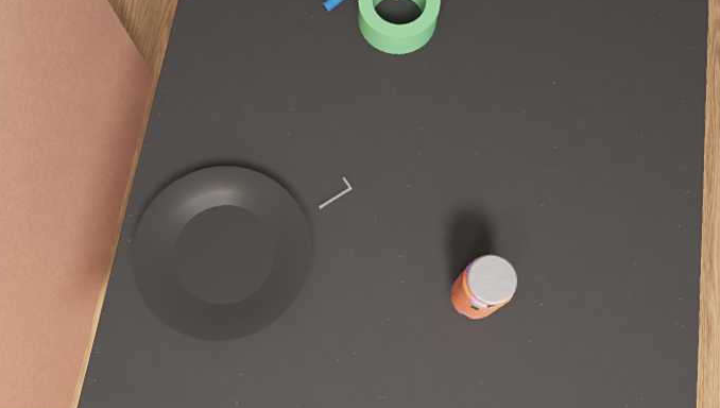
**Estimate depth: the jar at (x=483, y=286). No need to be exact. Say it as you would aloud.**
thirty-two inches

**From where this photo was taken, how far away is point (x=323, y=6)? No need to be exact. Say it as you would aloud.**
forty-one inches

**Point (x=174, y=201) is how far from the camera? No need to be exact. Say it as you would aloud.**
thirty-eight inches

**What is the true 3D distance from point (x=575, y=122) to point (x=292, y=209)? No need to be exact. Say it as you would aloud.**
sixteen inches

